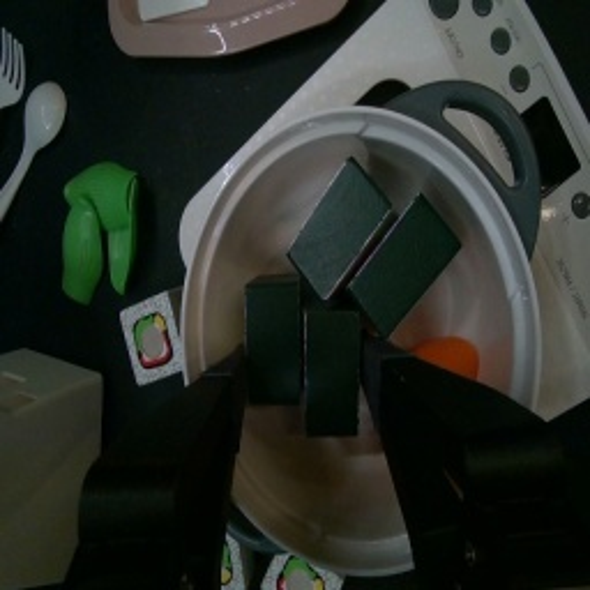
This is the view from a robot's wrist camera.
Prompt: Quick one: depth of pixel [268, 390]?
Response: It's 0.143 m away.

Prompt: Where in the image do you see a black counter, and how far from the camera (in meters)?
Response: [58, 300], 0.258 m

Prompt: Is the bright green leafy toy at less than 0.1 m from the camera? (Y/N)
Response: N

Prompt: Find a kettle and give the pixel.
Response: There isn't a kettle in this view.

